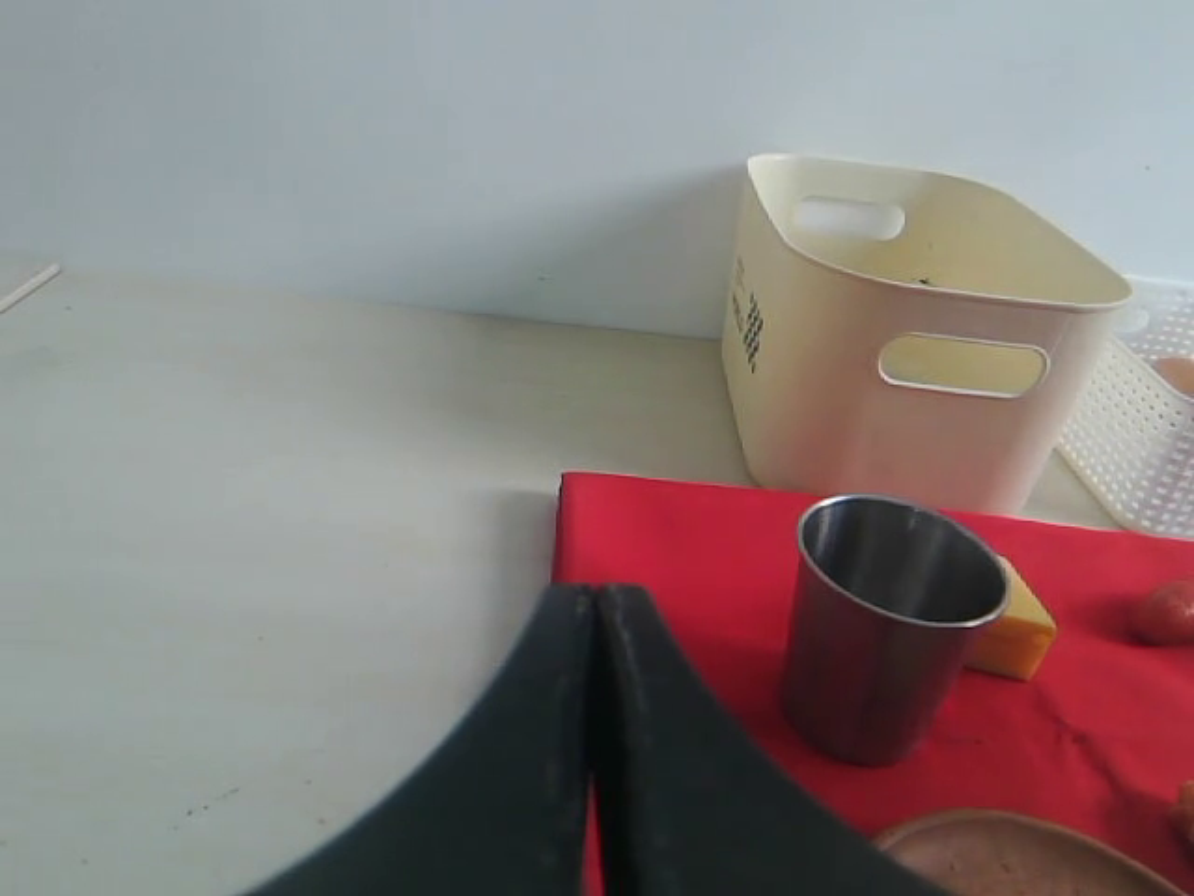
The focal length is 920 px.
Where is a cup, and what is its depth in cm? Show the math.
Pixel: (898, 587)
Opposite edges: (881, 764), (908, 504)
Apparent size = sqrt((908 - 881)**2 + (764 - 504)**2) = 261 px
Physical size ~ 9.8 cm
Depth = focal length * physical size / apparent size = 920 * 9.8 / 261 = 34.5 cm
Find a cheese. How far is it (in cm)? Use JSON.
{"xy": [1010, 648], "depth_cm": 39.0}
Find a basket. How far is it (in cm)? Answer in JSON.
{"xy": [918, 325], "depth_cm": 44.0}
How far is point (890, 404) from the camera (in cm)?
46.6
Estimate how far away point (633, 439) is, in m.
0.568
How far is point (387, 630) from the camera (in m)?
0.403
